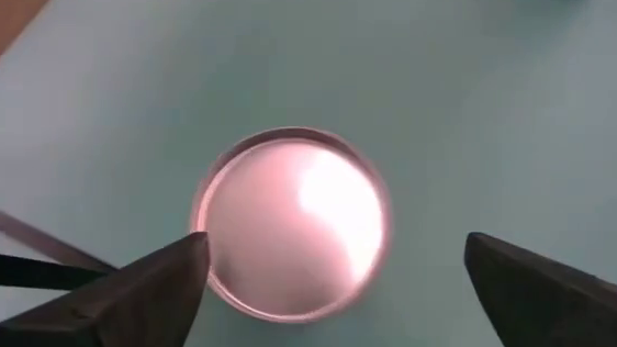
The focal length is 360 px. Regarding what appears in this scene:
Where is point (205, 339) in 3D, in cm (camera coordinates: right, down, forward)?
(-5.6, 9.0, 18.9)

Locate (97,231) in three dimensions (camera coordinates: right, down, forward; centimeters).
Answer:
(-12.8, 3.5, 21.2)

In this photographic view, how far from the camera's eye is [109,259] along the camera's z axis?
0.206 metres

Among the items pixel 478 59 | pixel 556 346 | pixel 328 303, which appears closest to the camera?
pixel 556 346

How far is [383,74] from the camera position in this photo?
25.1 centimetres

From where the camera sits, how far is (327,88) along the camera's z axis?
0.811ft

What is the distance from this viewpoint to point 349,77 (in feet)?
0.821

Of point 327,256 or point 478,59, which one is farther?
point 478,59

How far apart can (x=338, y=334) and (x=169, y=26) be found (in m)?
0.245

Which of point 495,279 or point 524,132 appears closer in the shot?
point 495,279

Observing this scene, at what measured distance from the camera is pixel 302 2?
28.0 cm

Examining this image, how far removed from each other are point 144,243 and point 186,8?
183mm

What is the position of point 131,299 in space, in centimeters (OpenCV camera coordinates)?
(-3.4, 2.4, 6.6)

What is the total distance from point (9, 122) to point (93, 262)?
12.4cm

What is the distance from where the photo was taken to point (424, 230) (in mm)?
208

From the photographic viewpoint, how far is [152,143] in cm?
23.4

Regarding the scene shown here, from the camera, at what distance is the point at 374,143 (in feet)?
0.754

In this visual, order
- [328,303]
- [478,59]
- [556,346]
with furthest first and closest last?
[478,59] → [328,303] → [556,346]

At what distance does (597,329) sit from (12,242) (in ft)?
0.901

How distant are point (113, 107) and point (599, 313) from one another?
27.0 cm

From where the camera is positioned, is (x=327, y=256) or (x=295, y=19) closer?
(x=327, y=256)

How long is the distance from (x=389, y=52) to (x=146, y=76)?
0.174 m

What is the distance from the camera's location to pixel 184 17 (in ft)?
0.899
